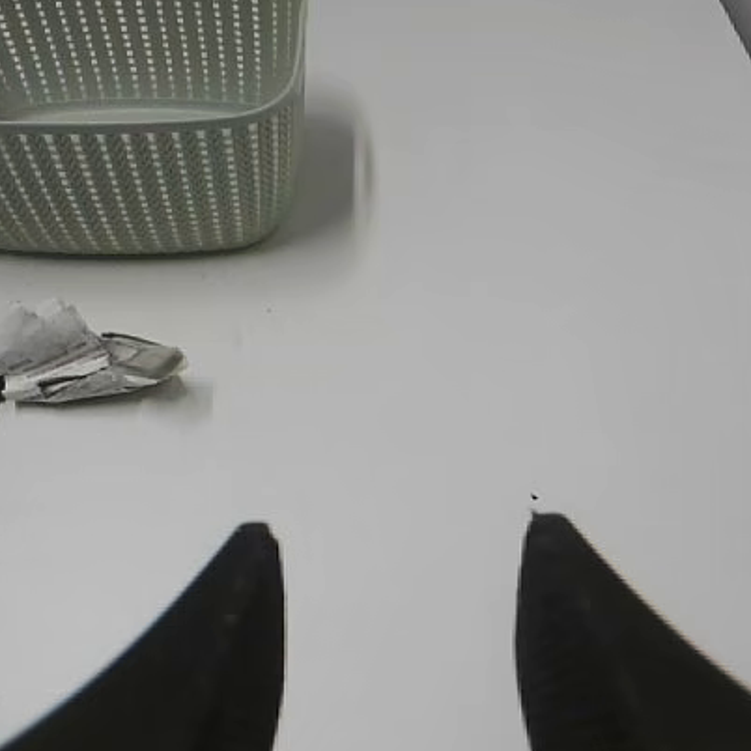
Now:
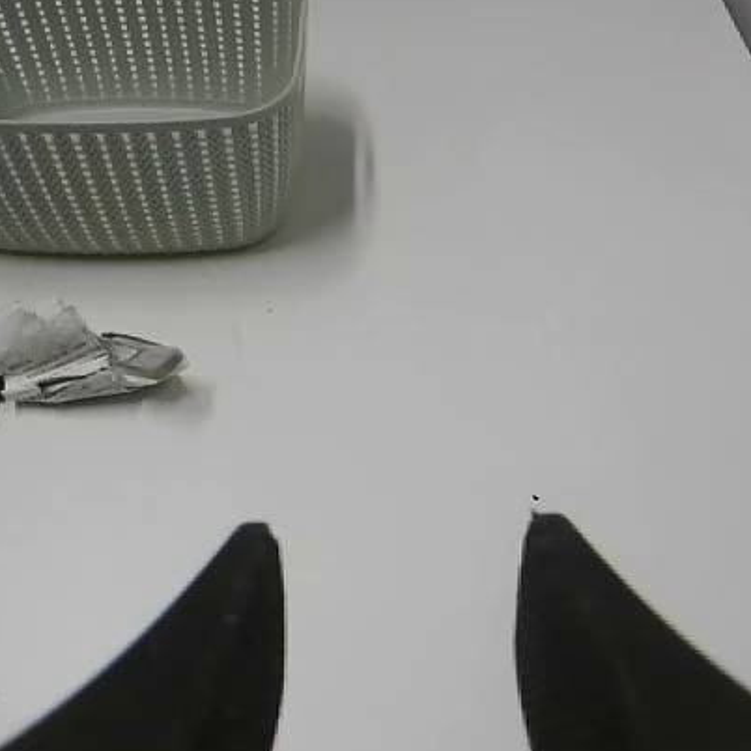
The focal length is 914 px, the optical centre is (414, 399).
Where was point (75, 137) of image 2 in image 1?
[75, 137]
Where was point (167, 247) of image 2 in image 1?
[166, 247]
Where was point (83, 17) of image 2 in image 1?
[83, 18]
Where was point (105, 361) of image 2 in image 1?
[105, 361]
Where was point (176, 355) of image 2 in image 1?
[176, 355]
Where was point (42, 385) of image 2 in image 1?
[42, 385]
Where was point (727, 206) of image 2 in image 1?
[726, 207]
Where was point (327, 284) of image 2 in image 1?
[327, 285]
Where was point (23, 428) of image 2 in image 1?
[23, 428]
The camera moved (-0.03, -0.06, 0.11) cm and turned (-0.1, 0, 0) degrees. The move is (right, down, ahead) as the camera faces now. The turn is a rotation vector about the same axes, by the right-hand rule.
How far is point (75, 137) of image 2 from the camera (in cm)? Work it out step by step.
Same point in image 1: (75, 137)
Lens distortion: small
Corrected for the turn = (75, 137) rotated by (0.1, 0, 0) degrees = (75, 135)
Parallax in y = 135 - 137 = -2 px, too small to triangulate
Depth ≈ 39.5 cm
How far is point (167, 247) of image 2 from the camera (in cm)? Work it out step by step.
Same point in image 1: (166, 247)
Lens distortion: small
Corrected for the turn = (166, 247) rotated by (0.1, 0, 0) degrees = (166, 245)
Parallax in y = 245 - 247 = -2 px, too small to triangulate
Depth ≈ 45.8 cm
